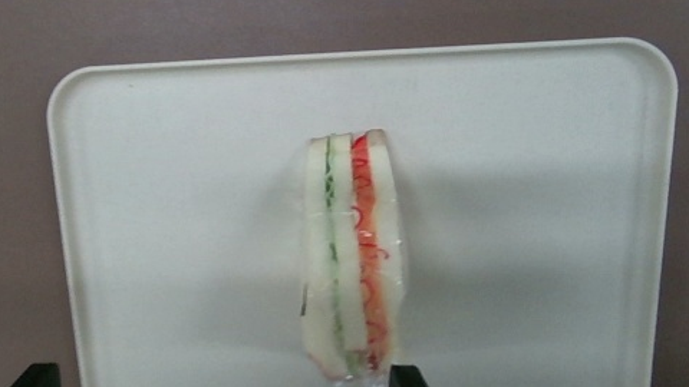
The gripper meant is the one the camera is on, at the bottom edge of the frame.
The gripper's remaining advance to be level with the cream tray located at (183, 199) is two hundred ten millimetres.
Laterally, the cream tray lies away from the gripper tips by forty-five millimetres to the left.
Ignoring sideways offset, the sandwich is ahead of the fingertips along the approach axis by one hundred twenty-nine millimetres.
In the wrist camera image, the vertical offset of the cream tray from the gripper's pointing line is fourteen millimetres up.
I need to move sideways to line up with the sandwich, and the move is fifty-six millimetres to the right.
